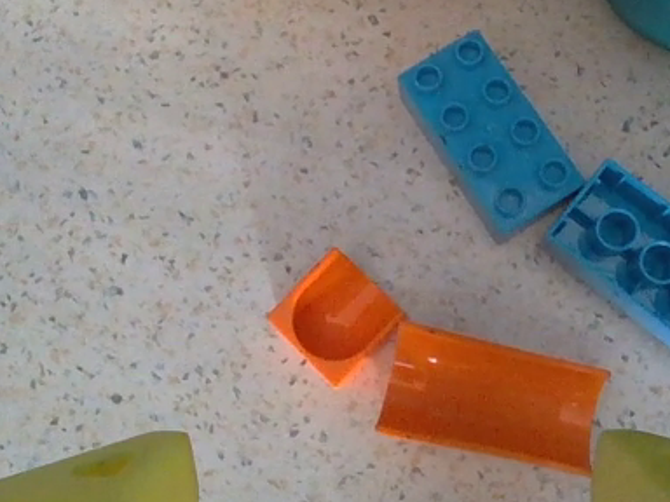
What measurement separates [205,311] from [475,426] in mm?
100

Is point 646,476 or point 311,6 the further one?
point 311,6

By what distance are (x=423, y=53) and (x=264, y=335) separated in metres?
0.115

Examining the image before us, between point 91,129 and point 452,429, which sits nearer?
point 452,429

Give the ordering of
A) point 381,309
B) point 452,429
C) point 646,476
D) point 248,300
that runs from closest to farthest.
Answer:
1. point 646,476
2. point 452,429
3. point 381,309
4. point 248,300

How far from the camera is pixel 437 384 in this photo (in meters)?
0.199

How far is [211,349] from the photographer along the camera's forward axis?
238 millimetres

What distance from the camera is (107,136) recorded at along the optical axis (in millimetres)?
256

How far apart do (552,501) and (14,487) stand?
0.179 metres

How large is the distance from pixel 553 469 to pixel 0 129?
231 millimetres

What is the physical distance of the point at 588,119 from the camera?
0.752 feet

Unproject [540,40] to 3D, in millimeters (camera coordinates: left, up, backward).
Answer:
(-73, 75, -236)

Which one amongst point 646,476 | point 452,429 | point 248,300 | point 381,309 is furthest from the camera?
point 248,300

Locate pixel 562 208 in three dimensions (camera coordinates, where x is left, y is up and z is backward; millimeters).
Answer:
(-76, 14, -224)

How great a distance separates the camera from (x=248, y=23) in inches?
10.02

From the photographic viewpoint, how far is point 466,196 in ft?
0.737

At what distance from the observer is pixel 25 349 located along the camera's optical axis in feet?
0.817

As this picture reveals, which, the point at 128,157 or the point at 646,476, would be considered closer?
the point at 646,476

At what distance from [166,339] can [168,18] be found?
0.121m

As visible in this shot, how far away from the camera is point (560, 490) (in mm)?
214

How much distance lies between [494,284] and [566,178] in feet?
0.144

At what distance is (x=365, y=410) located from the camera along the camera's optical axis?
227 millimetres

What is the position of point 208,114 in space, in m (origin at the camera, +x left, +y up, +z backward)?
(0.046, 0.050, -0.252)
